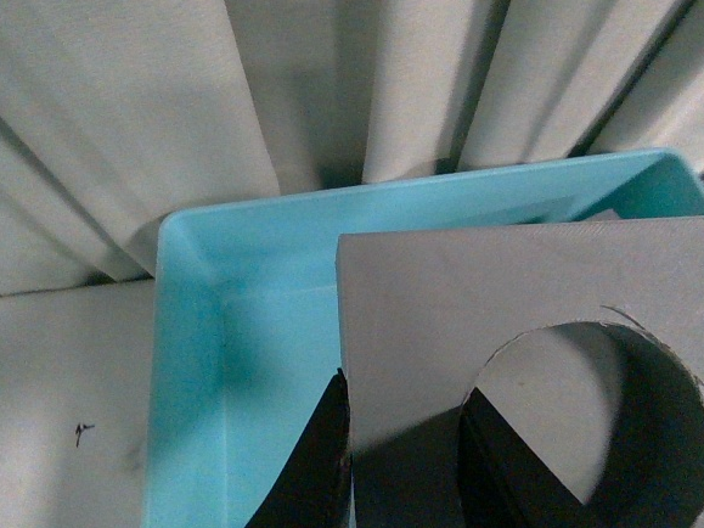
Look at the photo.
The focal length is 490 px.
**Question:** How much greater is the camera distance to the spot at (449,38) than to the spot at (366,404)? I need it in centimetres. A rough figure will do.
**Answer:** approximately 13 centimetres

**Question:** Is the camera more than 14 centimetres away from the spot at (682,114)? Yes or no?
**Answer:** yes

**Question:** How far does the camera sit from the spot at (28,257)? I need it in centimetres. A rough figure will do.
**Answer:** approximately 32 centimetres

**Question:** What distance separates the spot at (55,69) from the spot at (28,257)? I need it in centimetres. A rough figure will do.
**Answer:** approximately 19 centimetres

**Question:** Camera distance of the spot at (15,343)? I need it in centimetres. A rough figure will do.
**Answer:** approximately 36 centimetres

